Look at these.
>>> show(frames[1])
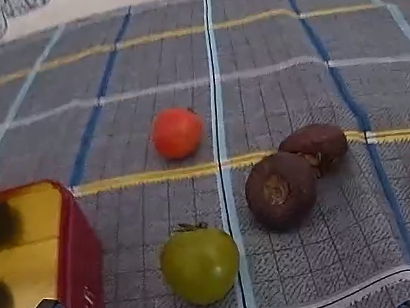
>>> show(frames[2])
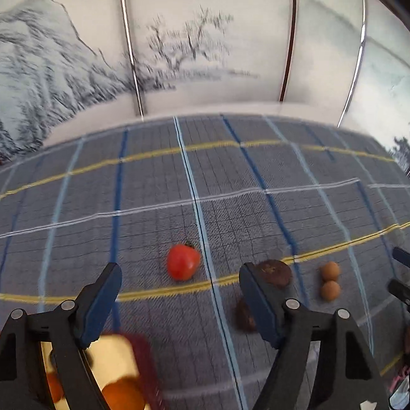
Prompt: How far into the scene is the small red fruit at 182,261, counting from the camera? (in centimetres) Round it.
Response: I'd estimate 18 centimeters.

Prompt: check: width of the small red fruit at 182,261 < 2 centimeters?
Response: no

